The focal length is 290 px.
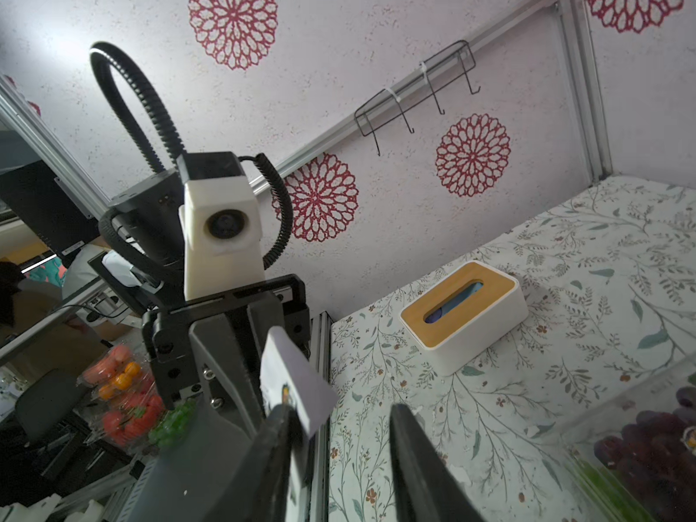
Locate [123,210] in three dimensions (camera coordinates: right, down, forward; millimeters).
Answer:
(-144, -30, 183)

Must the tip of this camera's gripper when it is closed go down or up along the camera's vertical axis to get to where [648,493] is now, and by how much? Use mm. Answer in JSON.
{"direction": "down", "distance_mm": 118}

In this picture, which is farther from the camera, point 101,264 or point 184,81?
point 184,81

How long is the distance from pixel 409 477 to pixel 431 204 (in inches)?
27.52

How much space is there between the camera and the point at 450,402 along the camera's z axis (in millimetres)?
434

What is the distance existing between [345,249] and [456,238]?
0.286 meters

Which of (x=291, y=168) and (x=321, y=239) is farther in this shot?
(x=321, y=239)

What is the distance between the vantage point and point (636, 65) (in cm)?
51.9

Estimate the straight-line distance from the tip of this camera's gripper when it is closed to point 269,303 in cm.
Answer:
9.0

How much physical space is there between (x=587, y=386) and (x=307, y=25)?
70.7cm

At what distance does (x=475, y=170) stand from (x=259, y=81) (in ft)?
1.688

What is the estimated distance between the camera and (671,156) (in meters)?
0.537

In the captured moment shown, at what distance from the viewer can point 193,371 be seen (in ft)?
0.556

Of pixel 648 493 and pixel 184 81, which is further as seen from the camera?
pixel 184 81

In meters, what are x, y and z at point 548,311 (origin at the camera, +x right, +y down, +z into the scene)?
(0.314, 0.073, 0.467)

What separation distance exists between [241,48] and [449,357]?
656 mm

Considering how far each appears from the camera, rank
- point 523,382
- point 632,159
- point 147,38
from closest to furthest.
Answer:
point 523,382, point 147,38, point 632,159

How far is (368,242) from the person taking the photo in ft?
2.471

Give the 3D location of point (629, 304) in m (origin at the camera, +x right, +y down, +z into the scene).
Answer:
(0.386, 0.055, 0.411)

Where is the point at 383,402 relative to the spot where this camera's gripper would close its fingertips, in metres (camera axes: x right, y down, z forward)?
(0.061, 0.171, 0.397)

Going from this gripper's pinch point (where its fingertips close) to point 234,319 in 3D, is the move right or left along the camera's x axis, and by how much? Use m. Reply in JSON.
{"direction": "left", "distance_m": 0.063}

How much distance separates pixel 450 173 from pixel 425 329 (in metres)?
0.378

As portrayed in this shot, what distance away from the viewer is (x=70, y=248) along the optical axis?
0.747 meters

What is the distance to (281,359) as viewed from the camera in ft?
0.325

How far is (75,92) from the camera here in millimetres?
584

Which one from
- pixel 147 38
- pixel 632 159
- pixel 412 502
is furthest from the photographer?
pixel 632 159

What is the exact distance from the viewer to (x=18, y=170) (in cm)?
66.7
